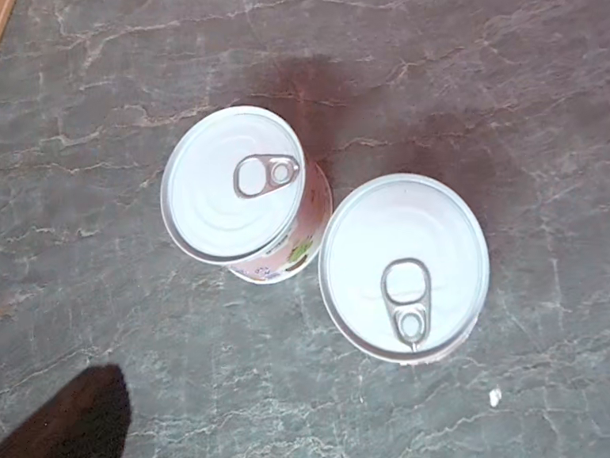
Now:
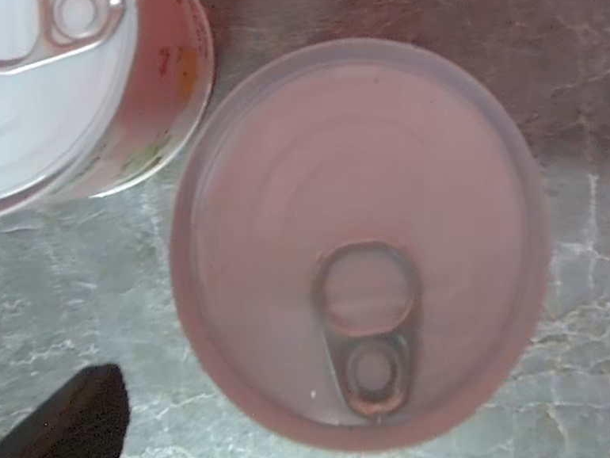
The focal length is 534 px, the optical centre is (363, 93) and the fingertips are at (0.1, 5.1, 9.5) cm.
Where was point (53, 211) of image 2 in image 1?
[249, 293]
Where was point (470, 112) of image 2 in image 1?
[449, 204]
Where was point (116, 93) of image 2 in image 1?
[296, 204]
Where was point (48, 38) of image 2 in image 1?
[269, 184]
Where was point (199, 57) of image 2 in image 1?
[326, 201]
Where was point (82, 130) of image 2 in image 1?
[281, 222]
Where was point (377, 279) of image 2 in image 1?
[410, 276]
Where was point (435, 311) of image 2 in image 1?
[439, 293]
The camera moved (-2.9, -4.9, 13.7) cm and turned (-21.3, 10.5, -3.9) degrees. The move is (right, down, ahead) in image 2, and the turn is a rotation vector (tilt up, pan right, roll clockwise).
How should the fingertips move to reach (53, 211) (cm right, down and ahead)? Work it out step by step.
In image 1: (249, 293)
Lens distortion: small, but non-square pixels can throw off triangulation
Depth ≈ 16.4 cm
Right of the camera ≈ -9.5 cm
Down from the camera ≈ 3.4 cm
From the fingertips = (right, down, depth) - fingertips = (-9.5, 3.4, 16.4) - (0.1, 5.1, 9.5) = (-9.6, -1.7, 6.9) cm
Between the fingers? no
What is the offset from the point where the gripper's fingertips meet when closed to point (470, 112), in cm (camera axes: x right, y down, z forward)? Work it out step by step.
In image 1: (449, 204)
Lens distortion: small
Without the rotation = (449, 204) rotated by (21.3, -10.5, 3.9) degrees = (348, 5)
Parallax in x = 348 - 470 = -122 px
Pixels from centre = 348 - 363 = -15 px
Depth = (focal length · move right - pixels from centre · move ahead) / parallax = (534 · (-2.9) - (-15) · 13.7) / (-122) = (-1548.6 - (-205.5)) / (-122) = -1343.1 / (-122) = 11.0 cm
Right of the camera = (x - centre x) · depth / focal length = (470 - 363) · 11.0 / 534 = 2.2 cm
Down from the camera = (y - centre y) · depth / focal length = (112 - 93) · 11.0 / 534 = 0.4 cm
From the fingertips = (right, down, depth) - fingertips = (2.2, 0.4, 11.0) - (0.1, 5.1, 9.5) = (2.1, -4.7, 1.5) cm
Between the fingers? no
